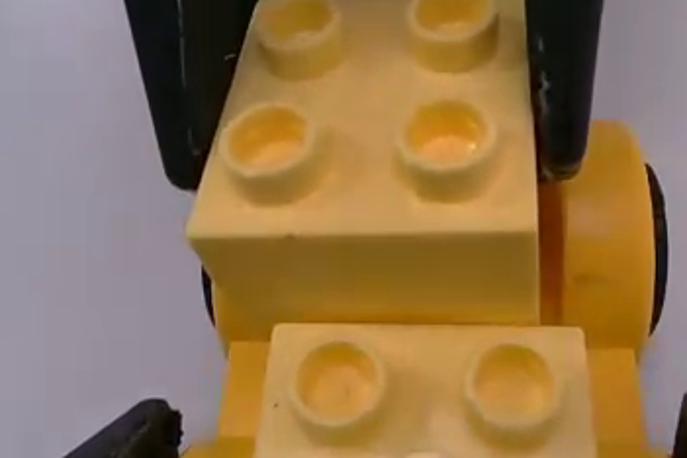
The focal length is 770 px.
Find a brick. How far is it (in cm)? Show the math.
Position in the image: (363, 249)
Edges: (206, 167), (532, 147)
Span in pixels = √((532 − 206)² + (167 − 147)²) = 327 px
Real span ≈ 3.2 cm
Distance from the camera = focal length × real span ÷ span in pixels = 770 × 3.2 ÷ 327 = 7.5 cm
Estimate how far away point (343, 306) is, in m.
0.080
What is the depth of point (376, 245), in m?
0.072
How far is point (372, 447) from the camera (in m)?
0.073
